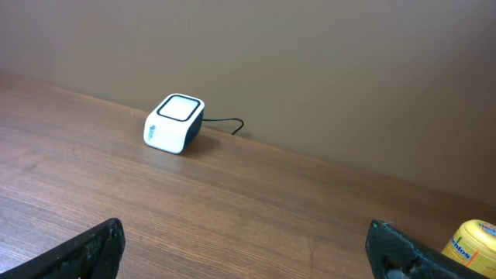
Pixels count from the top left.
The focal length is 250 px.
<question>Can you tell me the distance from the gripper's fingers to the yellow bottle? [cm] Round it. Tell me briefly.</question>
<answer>Right now, the yellow bottle is 36 cm from the gripper tips.</answer>
